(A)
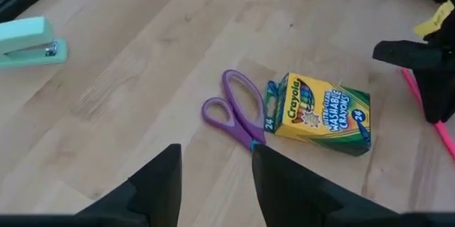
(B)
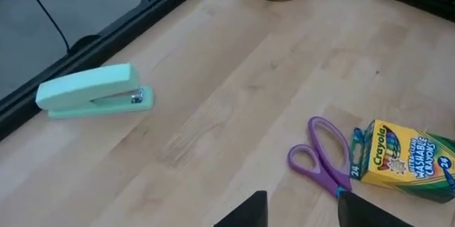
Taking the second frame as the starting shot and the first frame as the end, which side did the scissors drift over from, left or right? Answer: right
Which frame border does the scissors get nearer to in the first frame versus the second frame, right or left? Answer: left
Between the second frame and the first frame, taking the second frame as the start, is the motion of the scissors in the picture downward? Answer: no
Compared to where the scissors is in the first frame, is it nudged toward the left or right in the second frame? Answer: right
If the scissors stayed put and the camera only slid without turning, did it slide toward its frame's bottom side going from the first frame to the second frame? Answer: no
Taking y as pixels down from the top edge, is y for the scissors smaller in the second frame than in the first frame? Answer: no
